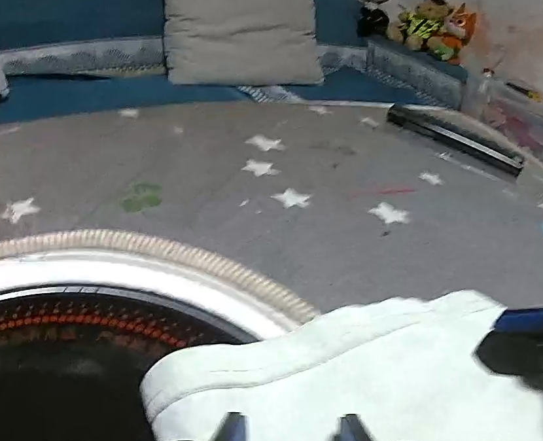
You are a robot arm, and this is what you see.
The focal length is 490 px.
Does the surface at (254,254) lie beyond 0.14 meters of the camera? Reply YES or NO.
YES.
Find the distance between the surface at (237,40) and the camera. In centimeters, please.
165 centimeters.
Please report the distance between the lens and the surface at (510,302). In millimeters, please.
279 millimeters.
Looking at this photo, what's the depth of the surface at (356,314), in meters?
0.21 meters.
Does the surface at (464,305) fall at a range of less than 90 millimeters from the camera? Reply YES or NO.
NO.
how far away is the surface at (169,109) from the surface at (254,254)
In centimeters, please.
23 centimeters.
